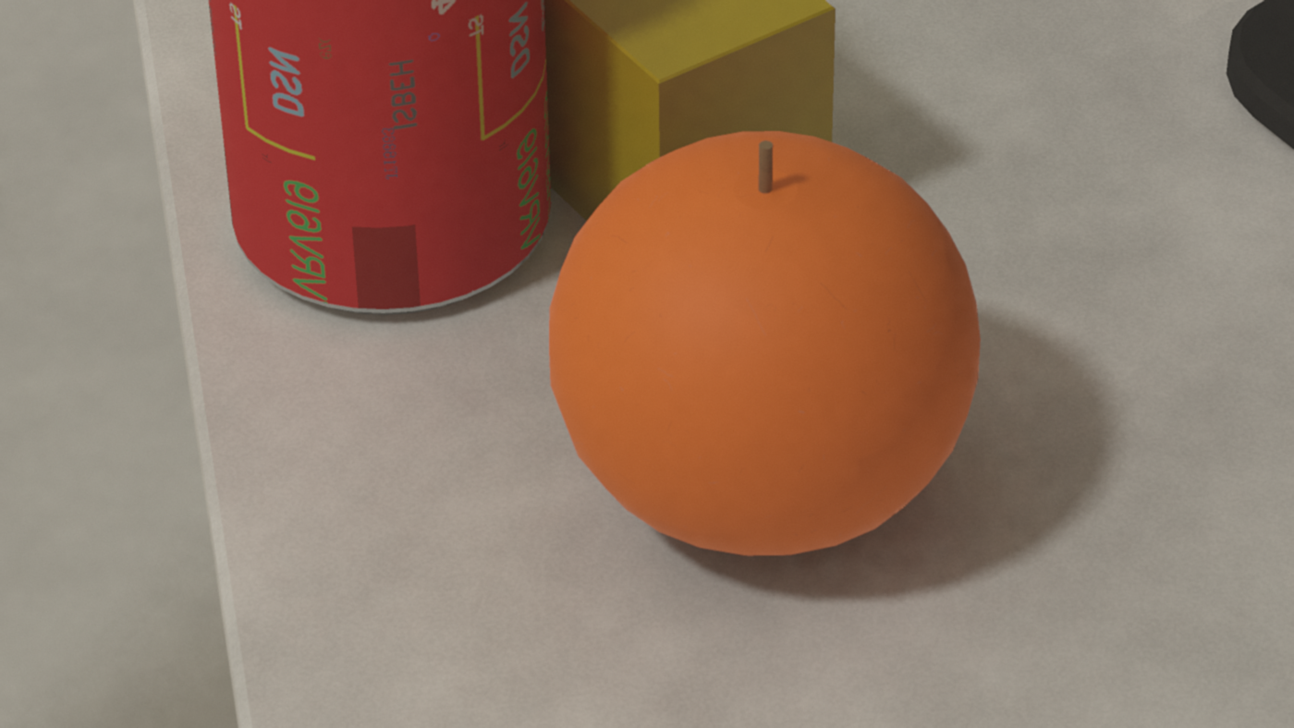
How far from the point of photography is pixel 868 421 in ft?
2.27

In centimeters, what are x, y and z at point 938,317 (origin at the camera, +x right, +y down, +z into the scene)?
(5.2, -0.8, 70.0)

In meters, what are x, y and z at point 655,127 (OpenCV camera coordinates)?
(0.002, -0.046, 0.765)

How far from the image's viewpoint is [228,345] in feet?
2.56

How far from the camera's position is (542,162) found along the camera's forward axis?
78.8 cm

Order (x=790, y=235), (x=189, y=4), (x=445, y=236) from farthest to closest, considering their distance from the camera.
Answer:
1. (x=189, y=4)
2. (x=445, y=236)
3. (x=790, y=235)

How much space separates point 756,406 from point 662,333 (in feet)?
0.07

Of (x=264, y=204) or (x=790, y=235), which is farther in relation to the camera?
(x=264, y=204)

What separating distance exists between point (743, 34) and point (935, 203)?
0.07 meters

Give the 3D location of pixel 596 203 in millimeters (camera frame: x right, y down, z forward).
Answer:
(-10, -33, 802)

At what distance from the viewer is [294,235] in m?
0.78

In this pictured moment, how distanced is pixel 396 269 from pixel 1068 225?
0.463ft

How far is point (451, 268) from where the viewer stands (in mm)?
779

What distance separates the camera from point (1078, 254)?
0.80 metres

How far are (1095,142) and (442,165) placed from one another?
5.95 inches

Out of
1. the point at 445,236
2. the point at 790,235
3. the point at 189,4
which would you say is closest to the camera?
the point at 790,235

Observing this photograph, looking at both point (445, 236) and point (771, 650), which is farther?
point (445, 236)

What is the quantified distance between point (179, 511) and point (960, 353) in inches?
38.16

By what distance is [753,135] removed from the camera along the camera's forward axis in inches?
28.34

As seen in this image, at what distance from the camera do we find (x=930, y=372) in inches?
27.45

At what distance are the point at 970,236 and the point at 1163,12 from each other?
90 mm

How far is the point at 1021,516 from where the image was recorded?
29.23 inches
